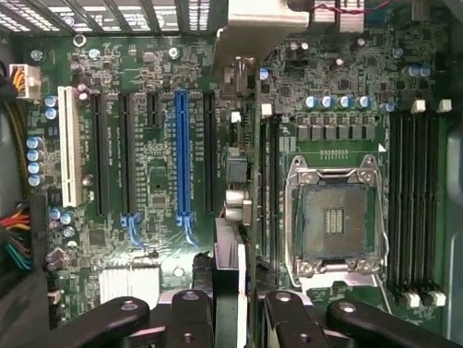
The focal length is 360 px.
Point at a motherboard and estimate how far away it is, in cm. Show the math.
Pixel: (341, 105)
Edge pixels: (29, 165), (443, 174)
Size in the image = sqrt((443 - 29)^2 + (174 - 165)^2) = 414 px
Actual size ≈ 31.6 cm
Distance = focal length * actual size / size in the image = 360 * 31.6 / 414 = 27.5 cm
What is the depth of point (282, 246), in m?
0.282
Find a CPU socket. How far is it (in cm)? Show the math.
Pixel: (334, 216)
Edge pixels: (333, 168), (337, 280)
Size in the image = sqrt((337 - 333)^2 + (280 - 168)^2) = 112 px
Actual size ≈ 8.6 cm
Distance = focal length * actual size / size in the image = 360 * 8.6 / 112 = 27.6 cm
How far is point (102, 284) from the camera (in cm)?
27.3
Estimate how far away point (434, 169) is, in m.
0.280
